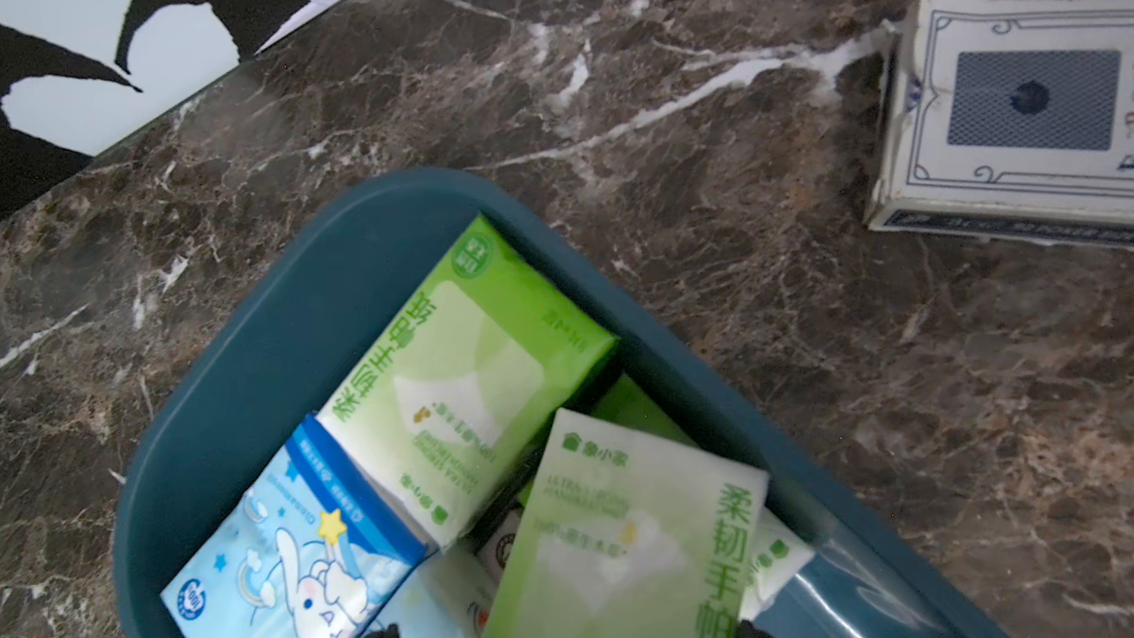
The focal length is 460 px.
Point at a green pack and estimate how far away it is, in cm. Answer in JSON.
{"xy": [491, 349], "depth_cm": 12.0}
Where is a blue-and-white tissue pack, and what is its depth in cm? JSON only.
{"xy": [280, 589], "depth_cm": 13.1}
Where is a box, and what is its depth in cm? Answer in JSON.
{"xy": [1058, 103], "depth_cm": 13.6}
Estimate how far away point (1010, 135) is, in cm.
13.8
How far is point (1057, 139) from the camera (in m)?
0.135
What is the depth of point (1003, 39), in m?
0.141
